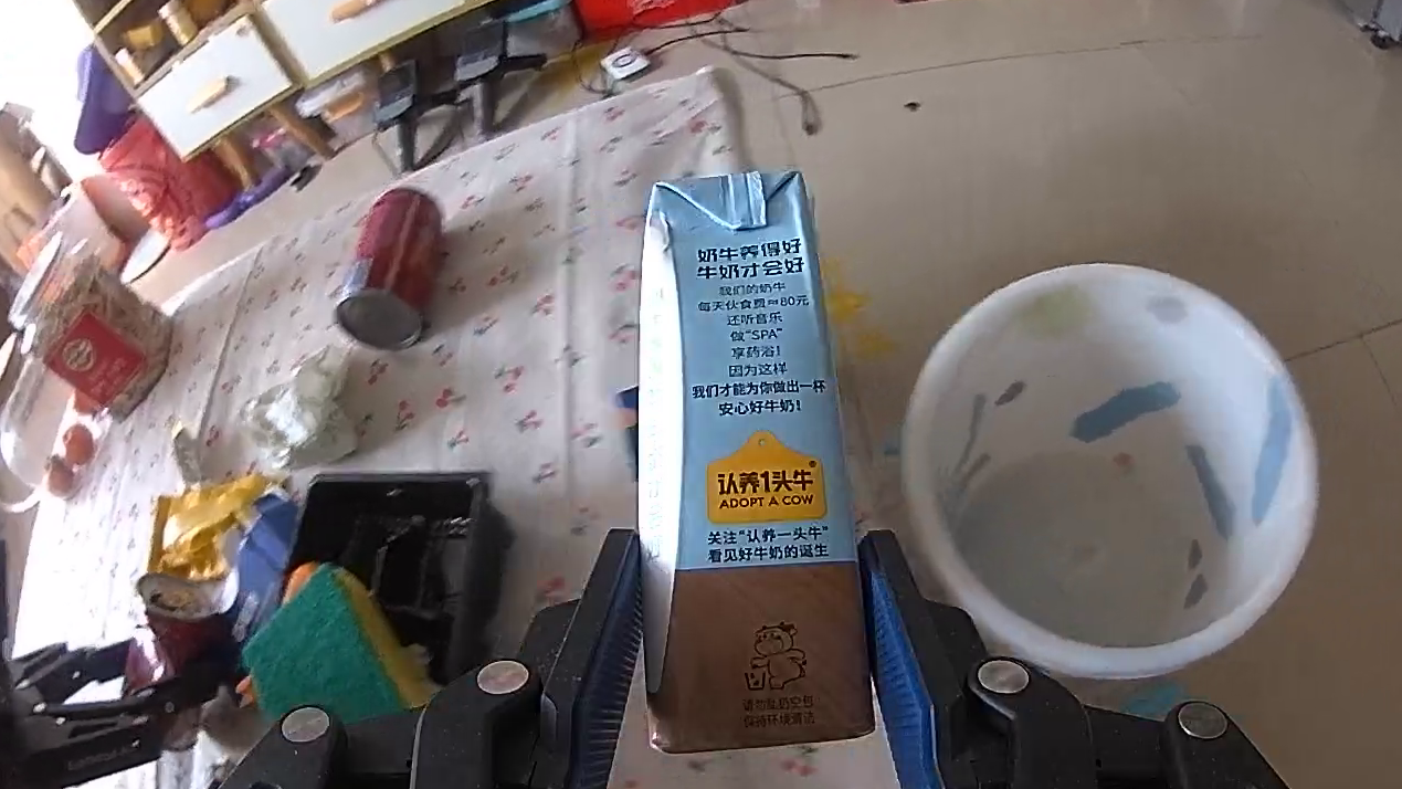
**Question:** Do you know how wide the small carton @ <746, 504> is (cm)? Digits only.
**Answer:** 3.6

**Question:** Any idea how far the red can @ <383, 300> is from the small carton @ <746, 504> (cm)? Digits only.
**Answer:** 28.6

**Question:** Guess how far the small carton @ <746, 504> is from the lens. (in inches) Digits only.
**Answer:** 4.4

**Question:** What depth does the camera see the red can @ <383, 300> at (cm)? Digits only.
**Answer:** 31.6

